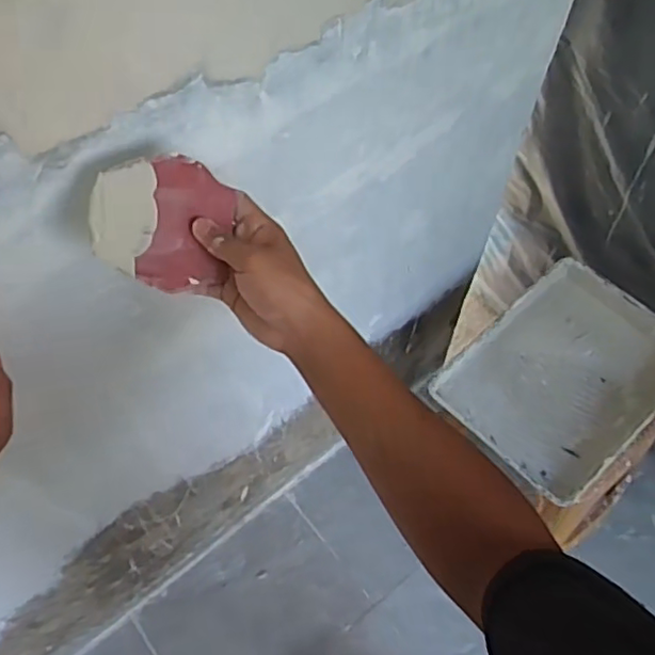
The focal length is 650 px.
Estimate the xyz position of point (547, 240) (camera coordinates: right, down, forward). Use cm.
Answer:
(42.1, -16.8, 125.4)

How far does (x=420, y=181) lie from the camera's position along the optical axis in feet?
2.73

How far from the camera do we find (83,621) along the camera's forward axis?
1.15 m

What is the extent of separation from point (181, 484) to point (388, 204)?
54.9cm

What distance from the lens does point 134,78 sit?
1.472 ft

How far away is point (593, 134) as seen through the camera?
99.1cm

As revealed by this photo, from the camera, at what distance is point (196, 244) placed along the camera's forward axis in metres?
0.48

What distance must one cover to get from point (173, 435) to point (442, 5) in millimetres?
638

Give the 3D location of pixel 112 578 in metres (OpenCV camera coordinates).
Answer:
(-0.365, 0.424, 1.104)

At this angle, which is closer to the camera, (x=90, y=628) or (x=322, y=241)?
(x=322, y=241)

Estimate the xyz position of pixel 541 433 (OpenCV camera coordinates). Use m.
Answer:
(0.335, 0.166, 1.037)

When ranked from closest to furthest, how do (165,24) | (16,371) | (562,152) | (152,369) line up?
1. (165,24)
2. (16,371)
3. (152,369)
4. (562,152)

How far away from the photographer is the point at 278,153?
596mm

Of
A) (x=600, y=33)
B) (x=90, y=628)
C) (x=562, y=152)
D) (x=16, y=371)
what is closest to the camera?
(x=16, y=371)

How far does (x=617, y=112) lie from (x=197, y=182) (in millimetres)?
713

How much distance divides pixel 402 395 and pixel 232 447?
0.66 metres

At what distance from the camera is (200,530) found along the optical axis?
1248 mm

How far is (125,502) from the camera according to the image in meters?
0.94

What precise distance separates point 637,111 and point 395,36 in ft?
1.57

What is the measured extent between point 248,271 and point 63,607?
2.789 ft

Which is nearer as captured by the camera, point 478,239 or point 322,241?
point 322,241

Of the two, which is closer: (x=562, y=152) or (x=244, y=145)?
(x=244, y=145)

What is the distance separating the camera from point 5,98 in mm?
397
